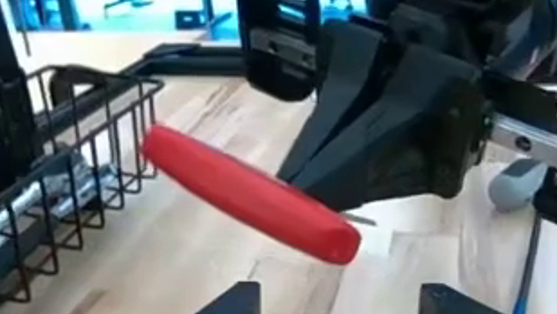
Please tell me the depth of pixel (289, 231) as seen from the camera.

Approx. 14.9 centimetres.

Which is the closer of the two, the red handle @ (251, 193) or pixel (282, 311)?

The red handle @ (251, 193).

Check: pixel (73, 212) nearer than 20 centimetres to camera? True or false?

False.

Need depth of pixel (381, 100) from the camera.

Approx. 21.1 centimetres.

